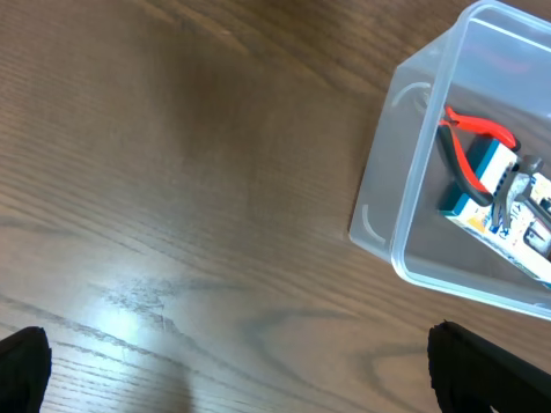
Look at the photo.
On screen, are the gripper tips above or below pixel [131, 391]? Above
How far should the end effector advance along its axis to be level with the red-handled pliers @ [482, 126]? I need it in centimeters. 26.2
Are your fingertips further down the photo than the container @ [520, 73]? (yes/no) Yes
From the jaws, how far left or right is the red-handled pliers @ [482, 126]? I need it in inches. right by 8.1
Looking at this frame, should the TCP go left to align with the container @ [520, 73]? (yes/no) No
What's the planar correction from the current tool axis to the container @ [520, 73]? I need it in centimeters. right by 21.5, up by 3.8
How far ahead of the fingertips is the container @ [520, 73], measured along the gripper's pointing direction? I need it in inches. 9.7
